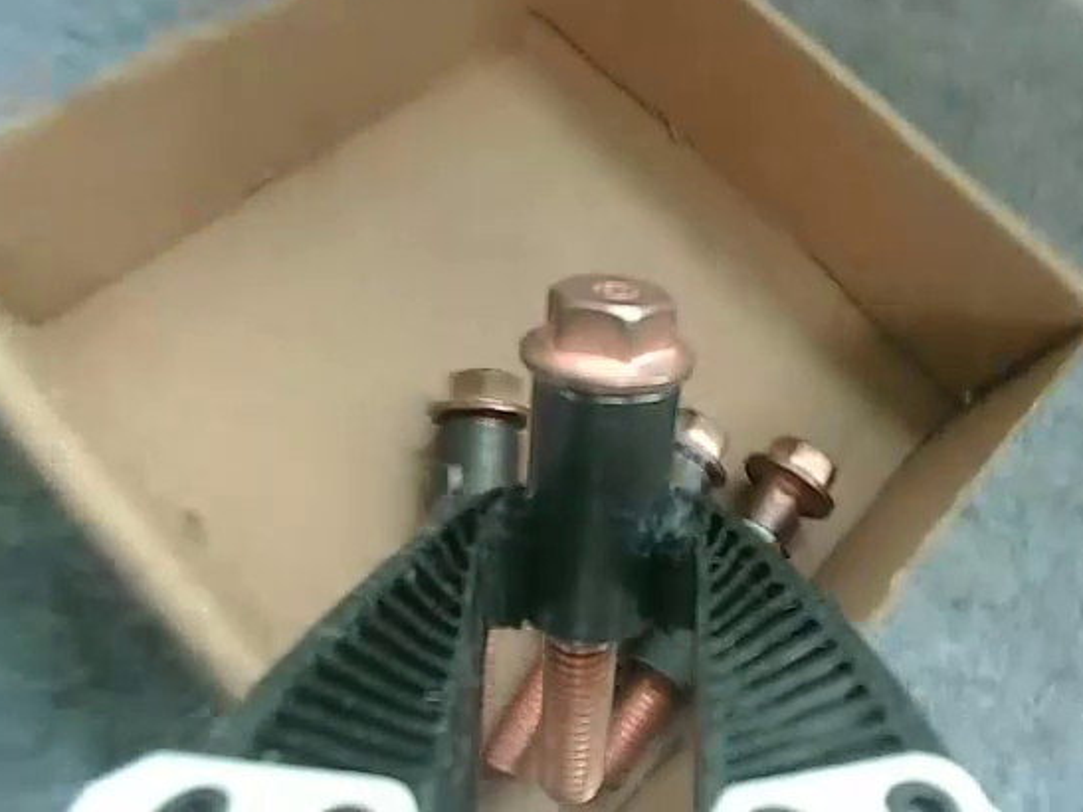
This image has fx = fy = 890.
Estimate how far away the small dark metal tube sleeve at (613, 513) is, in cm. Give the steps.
Real size ≈ 1.6 cm
Opposite edges: (531, 510), (659, 515)
Apparent size = sqrt((659 - 531)^2 + (515 - 510)^2) = 128 px
Depth = focal length * real size / apparent size = 890 * 1.6 / 128 = 11.1 cm
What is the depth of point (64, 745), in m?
0.153
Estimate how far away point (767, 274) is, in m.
0.220
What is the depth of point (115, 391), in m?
0.178
